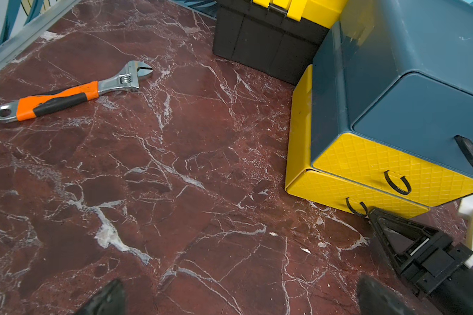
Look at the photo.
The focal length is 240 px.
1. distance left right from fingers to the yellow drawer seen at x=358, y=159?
Roughly 13.2 cm right.
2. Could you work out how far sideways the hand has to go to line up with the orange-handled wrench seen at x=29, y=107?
Probably 26.7 cm left.
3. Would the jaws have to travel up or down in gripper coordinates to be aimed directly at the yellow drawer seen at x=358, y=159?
Move the gripper down.
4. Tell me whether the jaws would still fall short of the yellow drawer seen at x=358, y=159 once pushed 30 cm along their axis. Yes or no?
No.
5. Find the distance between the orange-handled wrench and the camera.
29.7 cm, roughly.
